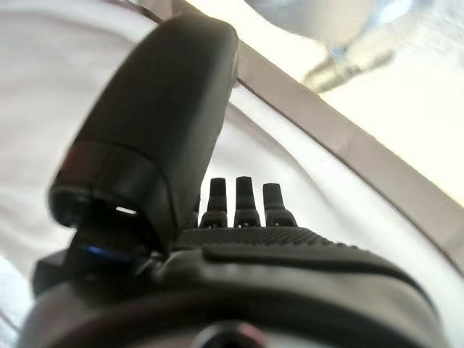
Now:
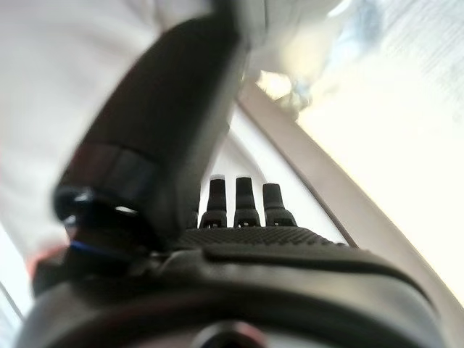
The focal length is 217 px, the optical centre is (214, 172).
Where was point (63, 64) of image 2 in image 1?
[40, 53]
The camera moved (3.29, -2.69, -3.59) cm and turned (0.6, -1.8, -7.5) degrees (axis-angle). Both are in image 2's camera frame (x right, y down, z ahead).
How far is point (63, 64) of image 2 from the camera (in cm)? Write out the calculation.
Same point in image 1: (40, 53)
Lens distortion: small
Corrected for the turn = (40, 53) rotated by (-0.6, 1.8, 7.5) degrees = (68, 38)
Parallax in y = 38 - 64 = -26 px
Pixels from centre = 38 - 172 = -134 px
Depth = (focal length * move down - pixels from centre * move ahead) / parallax = (217 * (-2.69) - (-134) * (-3.59)) / (-26) = (-583.73 - 481.06) / (-26) = -1064.79 / (-26) = 41.0 cm
